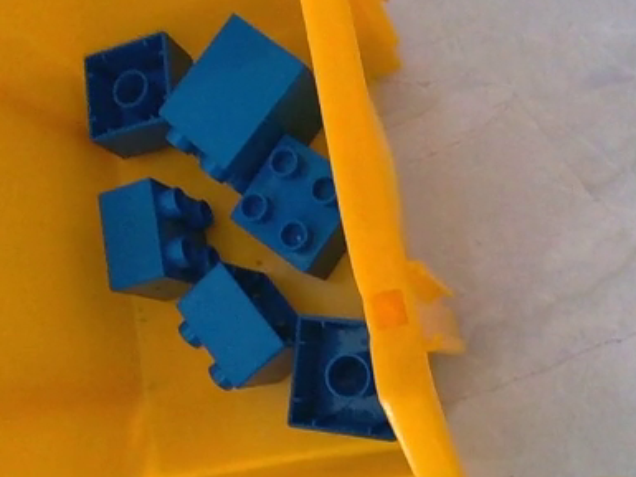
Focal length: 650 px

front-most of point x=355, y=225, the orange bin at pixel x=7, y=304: Point x=355, y=225.
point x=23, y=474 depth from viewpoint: 7 in.
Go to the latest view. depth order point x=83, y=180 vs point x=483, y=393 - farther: Point x=83, y=180.
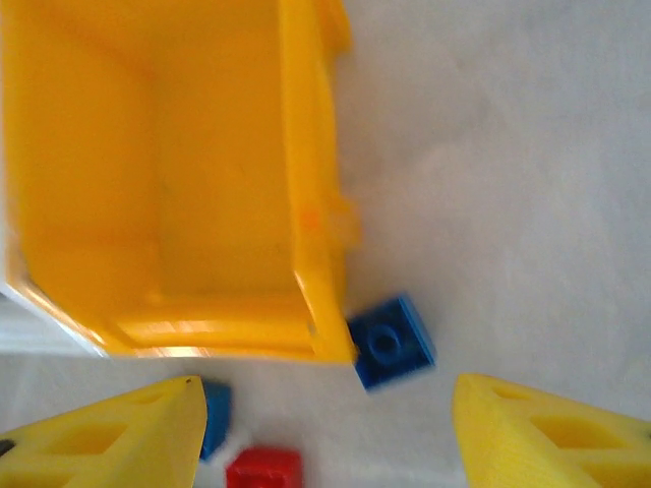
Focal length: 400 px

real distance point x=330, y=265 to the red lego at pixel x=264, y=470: 5 in.
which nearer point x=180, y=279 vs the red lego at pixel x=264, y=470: The red lego at pixel x=264, y=470.
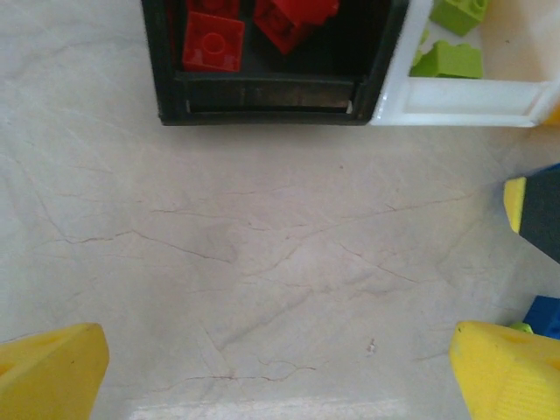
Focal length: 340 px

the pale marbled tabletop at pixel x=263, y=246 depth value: 8 in.
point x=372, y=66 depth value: 7 in.
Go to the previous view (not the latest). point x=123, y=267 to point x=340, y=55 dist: 6 in.
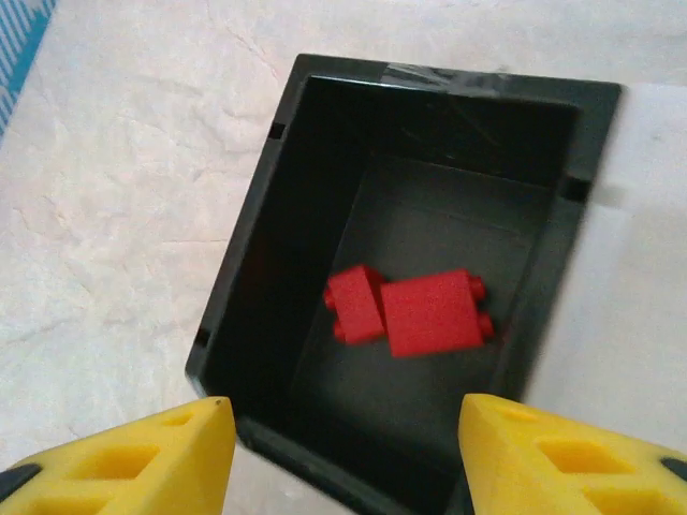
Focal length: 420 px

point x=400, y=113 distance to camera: 7 in.
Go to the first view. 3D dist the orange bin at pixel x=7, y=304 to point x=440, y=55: 6 in.
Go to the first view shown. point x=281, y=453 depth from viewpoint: 8 in.
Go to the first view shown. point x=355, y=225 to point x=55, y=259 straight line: 5 in.
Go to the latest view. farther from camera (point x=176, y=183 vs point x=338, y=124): Point x=176, y=183.
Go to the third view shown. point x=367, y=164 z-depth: 9 in.
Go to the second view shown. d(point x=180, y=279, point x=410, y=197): 5 in.
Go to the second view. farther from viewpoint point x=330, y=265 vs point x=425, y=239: Point x=425, y=239.
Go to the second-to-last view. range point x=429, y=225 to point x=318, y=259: 3 in.
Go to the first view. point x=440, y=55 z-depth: 8 in.
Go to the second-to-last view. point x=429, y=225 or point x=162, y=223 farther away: Point x=429, y=225.
